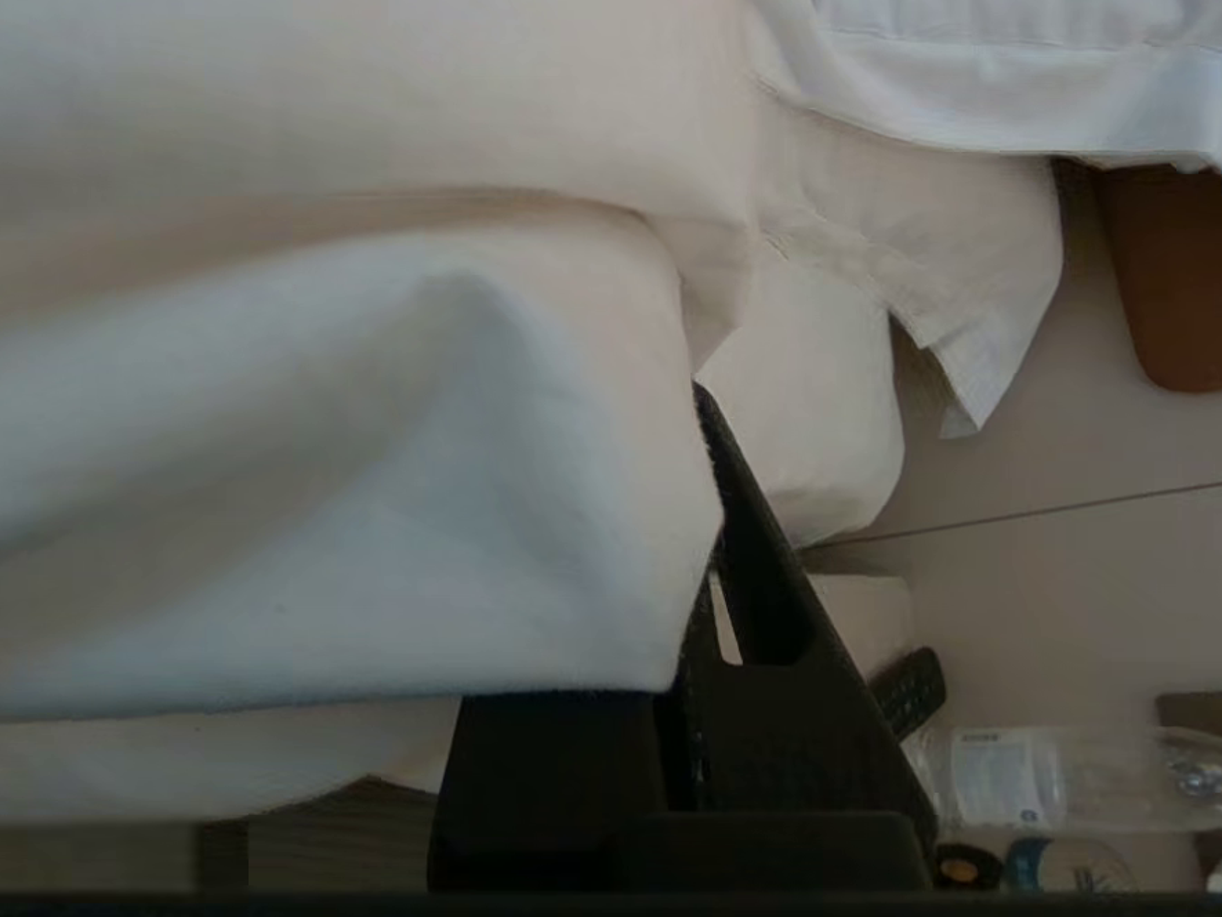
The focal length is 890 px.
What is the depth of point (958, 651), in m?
0.71
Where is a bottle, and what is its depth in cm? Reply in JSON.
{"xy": [1149, 778], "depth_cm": 55.6}
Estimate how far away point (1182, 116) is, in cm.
43.7
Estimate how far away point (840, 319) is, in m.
0.55
